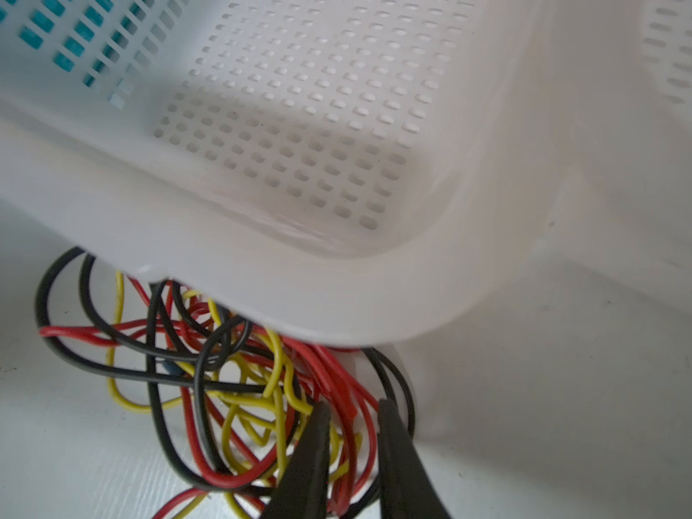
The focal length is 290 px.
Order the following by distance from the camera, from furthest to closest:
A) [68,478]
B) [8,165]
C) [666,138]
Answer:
1. [68,478]
2. [666,138]
3. [8,165]

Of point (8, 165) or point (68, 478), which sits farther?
point (68, 478)

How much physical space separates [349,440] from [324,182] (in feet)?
0.389

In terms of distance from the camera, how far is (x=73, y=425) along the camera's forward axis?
6.71 inches

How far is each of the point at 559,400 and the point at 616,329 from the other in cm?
4.0

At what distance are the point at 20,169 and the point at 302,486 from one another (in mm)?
95

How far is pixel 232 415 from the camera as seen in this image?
114mm

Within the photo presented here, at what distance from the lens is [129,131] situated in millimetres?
195

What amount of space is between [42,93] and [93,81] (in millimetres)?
27

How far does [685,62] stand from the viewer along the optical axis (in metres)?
0.137

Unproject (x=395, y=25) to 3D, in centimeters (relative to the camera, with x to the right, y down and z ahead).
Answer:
(3.1, -13.9, 17.9)

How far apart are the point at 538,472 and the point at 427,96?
18.1 centimetres

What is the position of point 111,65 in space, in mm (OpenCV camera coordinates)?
(-145, -113, 180)

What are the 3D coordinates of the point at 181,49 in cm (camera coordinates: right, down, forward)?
(-11.5, -13.8, 20.3)

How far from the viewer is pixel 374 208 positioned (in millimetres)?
157

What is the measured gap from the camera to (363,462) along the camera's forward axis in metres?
0.130

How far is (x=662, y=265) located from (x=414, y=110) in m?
0.136

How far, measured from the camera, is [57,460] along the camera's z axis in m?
0.168

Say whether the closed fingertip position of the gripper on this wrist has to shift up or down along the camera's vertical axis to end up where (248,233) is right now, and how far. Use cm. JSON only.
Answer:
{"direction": "up", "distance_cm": 5.3}

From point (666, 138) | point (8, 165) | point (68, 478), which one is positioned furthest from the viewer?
point (68, 478)

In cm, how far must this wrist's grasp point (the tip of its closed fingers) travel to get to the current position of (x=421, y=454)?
6.1

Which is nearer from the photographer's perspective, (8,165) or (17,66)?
(8,165)

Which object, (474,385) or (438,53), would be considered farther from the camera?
(438,53)

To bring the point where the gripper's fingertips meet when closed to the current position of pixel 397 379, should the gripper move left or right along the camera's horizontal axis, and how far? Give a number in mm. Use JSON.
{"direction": "right", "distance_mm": 23}

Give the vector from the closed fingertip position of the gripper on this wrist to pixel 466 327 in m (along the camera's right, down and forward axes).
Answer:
(0.057, -0.017, 0.045)

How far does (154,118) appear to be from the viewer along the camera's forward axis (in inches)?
7.80

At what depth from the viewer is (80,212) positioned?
0.214 feet
